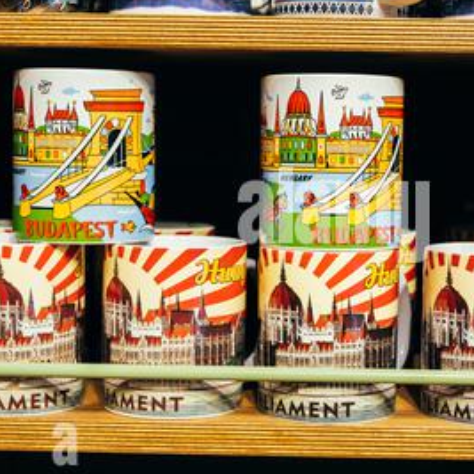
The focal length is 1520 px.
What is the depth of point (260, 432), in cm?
82.4
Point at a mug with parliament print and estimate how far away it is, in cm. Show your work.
Position in the image: (174, 322)
Edges: (164, 418), (183, 237)
Size in the image = √((183 − 164)² + (418 − 237)²) = 182 px
Actual size ≈ 9.9 cm
Depth = focal length × actual size ÷ size in the image = 1520 × 9.9 ÷ 182 = 82.7 cm
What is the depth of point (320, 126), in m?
0.83
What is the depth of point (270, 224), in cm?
85.0
